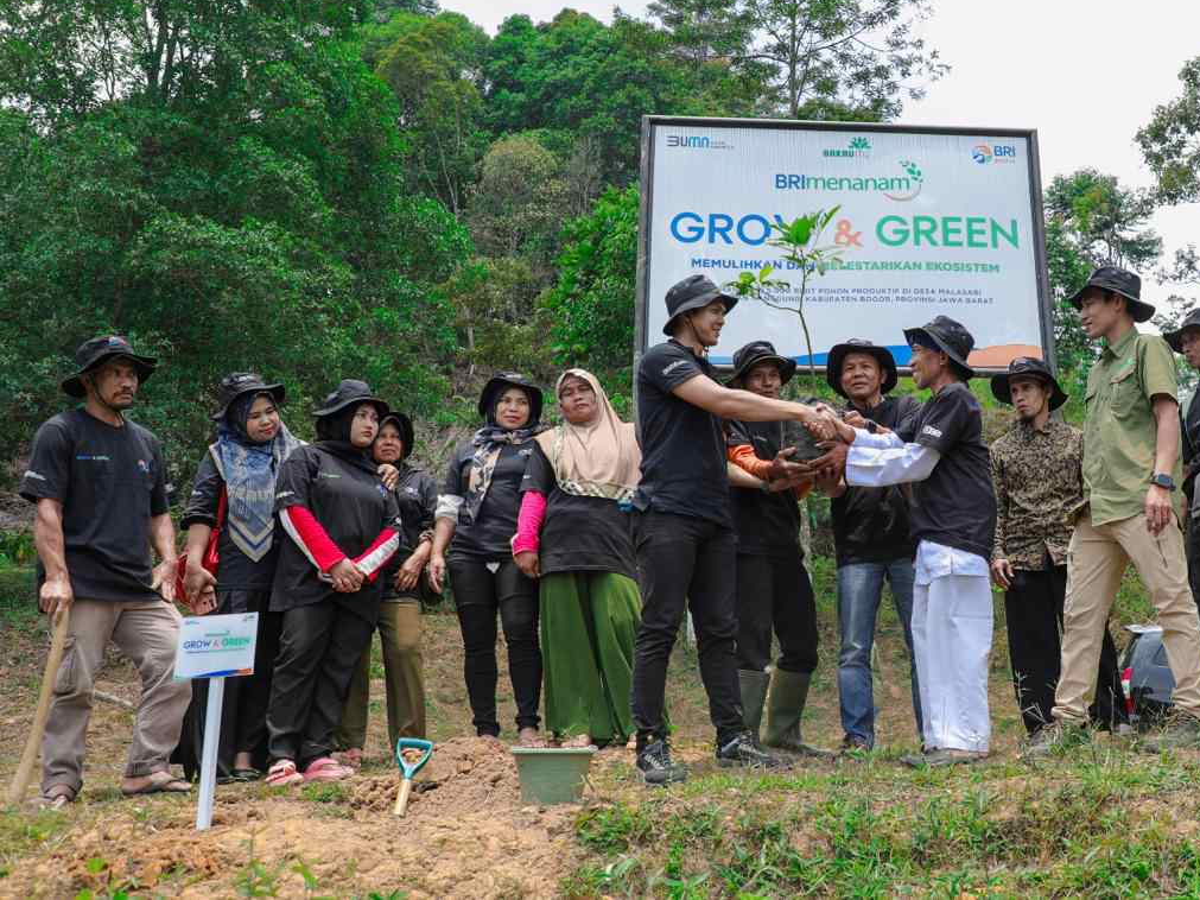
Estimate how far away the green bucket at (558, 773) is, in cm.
406.6
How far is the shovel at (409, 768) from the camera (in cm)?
444.5
